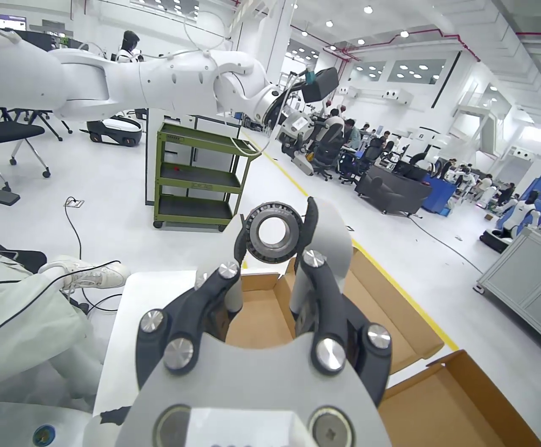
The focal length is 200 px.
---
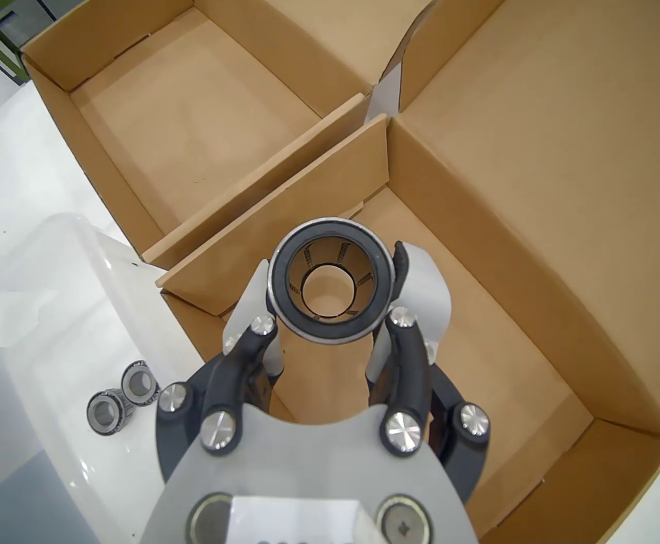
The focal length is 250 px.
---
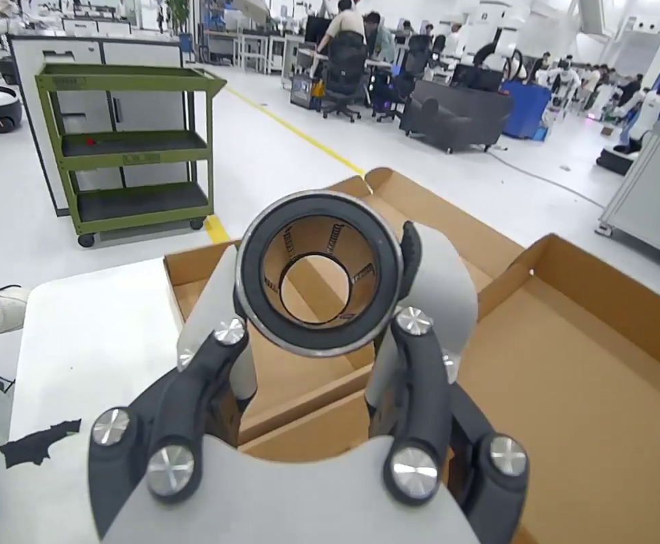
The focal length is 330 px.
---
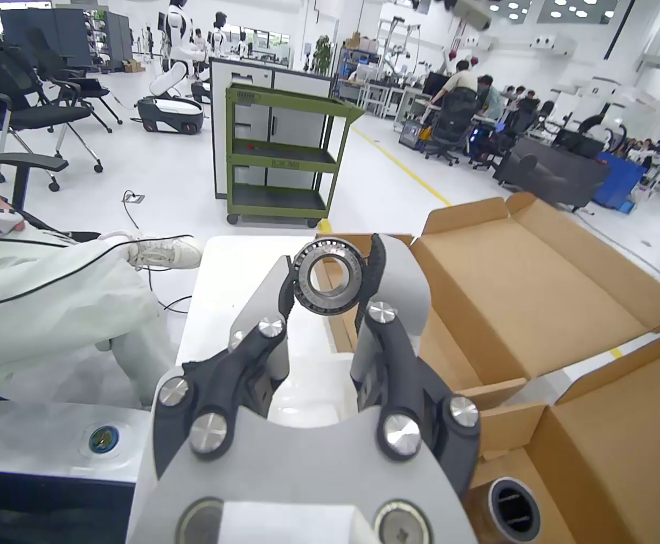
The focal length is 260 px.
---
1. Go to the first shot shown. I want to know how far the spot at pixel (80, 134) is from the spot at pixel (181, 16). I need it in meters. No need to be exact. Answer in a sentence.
The direct distance between the spot at pixel (80, 134) and the spot at pixel (181, 16) works out to 4.4 meters.
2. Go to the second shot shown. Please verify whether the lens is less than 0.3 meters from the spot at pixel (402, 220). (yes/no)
yes
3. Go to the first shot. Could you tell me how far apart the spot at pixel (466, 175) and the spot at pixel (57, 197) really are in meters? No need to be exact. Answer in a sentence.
The spot at pixel (57, 197) lies at a distance from the spot at pixel (466, 175) of about 6.0 meters.
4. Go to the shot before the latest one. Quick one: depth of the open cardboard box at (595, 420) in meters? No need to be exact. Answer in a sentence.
The estimated depth of the open cardboard box at (595, 420) from the camera is 0.3 meters.
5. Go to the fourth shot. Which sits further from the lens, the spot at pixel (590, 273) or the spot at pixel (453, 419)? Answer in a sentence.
Between the spot at pixel (590, 273) and the spot at pixel (453, 419), the one that lies farther from the camera is the spot at pixel (590, 273).
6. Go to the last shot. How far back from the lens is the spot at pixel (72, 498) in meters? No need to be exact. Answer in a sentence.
From where the picture was taken, the spot at pixel (72, 498) is about 0.4 meters away.
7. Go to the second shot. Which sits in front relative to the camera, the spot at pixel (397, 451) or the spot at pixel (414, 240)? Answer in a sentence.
When the spot at pixel (397, 451) and the spot at pixel (414, 240) are compared by distance to the camera, the closer is the spot at pixel (397, 451).
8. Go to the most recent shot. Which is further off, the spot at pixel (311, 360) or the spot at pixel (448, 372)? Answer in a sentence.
Between the spot at pixel (311, 360) and the spot at pixel (448, 372), the more distant from the lens is the spot at pixel (448, 372).
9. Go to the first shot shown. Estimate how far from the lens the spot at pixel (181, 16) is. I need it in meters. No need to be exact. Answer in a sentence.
The spot at pixel (181, 16) lies at roughly 4.8 meters from the camera.
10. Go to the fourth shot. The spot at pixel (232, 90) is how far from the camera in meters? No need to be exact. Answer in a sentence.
The z-distance from the camera to the spot at pixel (232, 90) is 1.1 meters.
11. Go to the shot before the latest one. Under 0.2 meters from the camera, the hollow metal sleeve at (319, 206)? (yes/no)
yes
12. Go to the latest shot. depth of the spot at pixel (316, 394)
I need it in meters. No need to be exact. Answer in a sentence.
The camera sees the spot at pixel (316, 394) at a depth of 0.3 meters.
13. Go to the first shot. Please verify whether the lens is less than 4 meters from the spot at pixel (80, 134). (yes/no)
yes
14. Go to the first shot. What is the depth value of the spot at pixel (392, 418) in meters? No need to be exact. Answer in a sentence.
In camera coordinates, the spot at pixel (392, 418) has a depth of 0.3 meters.
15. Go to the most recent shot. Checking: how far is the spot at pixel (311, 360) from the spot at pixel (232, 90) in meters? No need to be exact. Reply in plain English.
Straight-line distance, the spot at pixel (311, 360) to the spot at pixel (232, 90): 1.3 meters.
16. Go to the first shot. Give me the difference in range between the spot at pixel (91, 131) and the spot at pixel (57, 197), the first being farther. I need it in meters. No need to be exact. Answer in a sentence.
The depth of the spot at pixel (91, 131) exceeds that of the spot at pixel (57, 197) by 1.0 meters.
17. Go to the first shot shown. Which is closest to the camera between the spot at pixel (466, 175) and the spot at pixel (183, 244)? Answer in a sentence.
Looking at the spot at pixel (466, 175) and the spot at pixel (183, 244), the camera sits closer to the spot at pixel (183, 244).
